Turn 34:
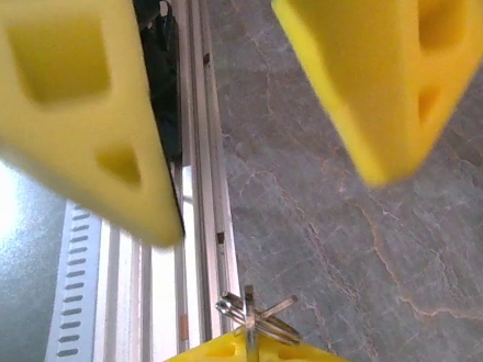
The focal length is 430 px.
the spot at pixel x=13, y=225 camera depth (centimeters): 42.4
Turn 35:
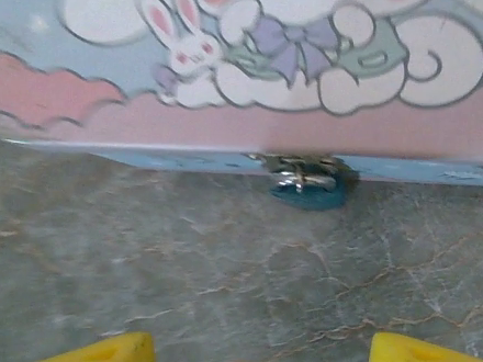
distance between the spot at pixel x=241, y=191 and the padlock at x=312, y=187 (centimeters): 4.7
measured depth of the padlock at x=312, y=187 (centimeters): 13.6
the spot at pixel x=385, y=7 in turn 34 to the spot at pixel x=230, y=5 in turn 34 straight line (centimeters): 46.4
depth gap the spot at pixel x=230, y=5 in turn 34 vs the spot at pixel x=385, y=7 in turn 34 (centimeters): 42.9
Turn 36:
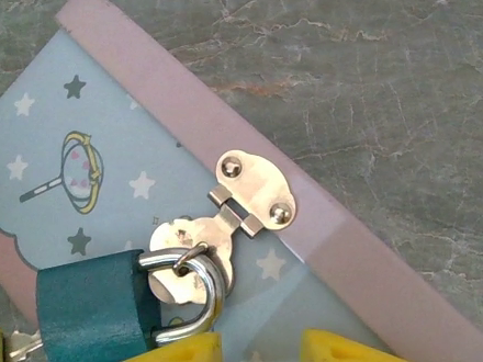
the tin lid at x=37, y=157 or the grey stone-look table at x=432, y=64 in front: tin lid
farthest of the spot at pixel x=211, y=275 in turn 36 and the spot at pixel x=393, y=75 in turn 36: spot at pixel x=393, y=75 in turn 36
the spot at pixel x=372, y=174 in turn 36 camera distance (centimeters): 22.0
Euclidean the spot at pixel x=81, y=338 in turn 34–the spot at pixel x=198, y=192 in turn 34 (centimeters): 15.2
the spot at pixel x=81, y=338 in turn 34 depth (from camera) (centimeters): 34.7
